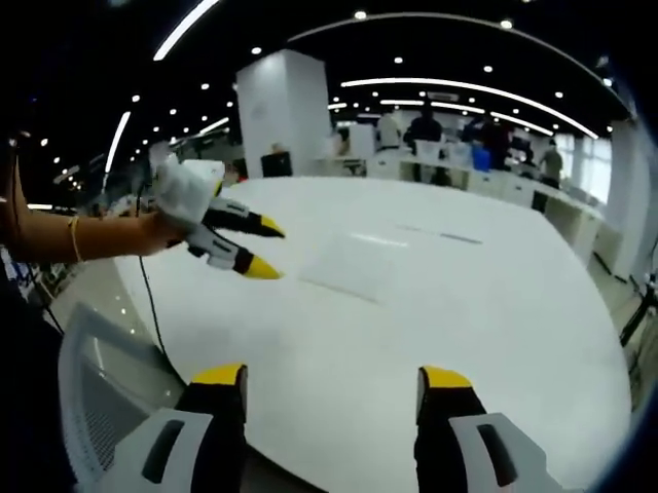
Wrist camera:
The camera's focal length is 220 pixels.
3D dist pixel [267, 91] to pixel [324, 310]	2811 millimeters
table position in the image	[494, 308]
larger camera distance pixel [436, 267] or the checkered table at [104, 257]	Checkered table not found
